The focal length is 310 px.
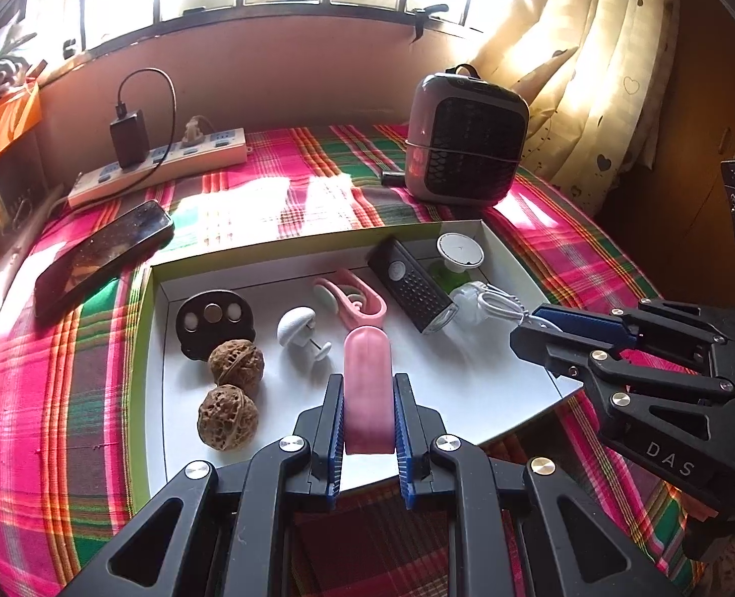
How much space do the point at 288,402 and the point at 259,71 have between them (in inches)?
19.29

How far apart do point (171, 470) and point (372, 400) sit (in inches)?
4.47

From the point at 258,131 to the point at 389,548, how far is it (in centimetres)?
52.5

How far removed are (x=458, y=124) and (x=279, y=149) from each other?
24.1 cm

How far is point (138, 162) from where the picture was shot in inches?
11.18

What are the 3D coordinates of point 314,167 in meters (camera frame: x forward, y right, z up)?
(0.335, -0.062, 0.153)

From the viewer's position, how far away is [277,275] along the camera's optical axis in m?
0.201

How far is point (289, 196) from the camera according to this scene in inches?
11.13

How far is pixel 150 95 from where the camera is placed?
322mm

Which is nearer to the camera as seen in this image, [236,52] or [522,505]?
[522,505]

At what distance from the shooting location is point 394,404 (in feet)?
0.339

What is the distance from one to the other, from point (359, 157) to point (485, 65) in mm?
330

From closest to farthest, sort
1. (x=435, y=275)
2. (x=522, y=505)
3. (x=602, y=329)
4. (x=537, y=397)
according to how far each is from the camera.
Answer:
(x=522, y=505) → (x=602, y=329) → (x=537, y=397) → (x=435, y=275)

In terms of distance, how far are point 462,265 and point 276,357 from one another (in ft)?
0.419

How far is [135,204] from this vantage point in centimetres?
26.8

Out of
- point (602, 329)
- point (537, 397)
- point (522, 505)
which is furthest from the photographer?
point (537, 397)

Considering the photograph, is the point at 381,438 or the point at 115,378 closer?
the point at 381,438

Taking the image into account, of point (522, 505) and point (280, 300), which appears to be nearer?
point (522, 505)

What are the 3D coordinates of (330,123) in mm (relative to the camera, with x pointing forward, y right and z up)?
(456, -60, 290)

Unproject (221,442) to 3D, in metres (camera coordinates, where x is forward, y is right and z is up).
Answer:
(0.116, -0.065, -0.064)

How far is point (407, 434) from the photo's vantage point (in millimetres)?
83

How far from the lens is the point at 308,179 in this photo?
0.312 metres

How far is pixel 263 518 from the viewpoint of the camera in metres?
0.050
